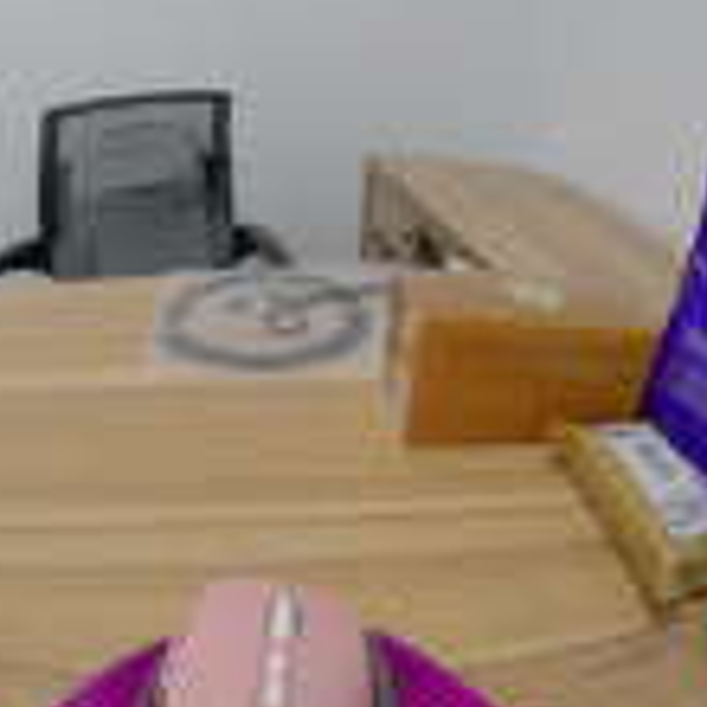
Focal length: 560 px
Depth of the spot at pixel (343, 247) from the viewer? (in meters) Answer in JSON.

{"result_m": 1.688}

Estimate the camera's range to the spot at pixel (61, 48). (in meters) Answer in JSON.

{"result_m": 1.255}

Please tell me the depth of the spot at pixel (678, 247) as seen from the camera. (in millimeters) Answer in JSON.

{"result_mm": 827}

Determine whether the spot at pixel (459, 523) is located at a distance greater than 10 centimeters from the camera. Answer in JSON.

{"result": true}

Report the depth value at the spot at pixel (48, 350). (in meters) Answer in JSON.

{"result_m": 0.370}

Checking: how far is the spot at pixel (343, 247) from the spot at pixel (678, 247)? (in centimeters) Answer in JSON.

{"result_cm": 104.7}

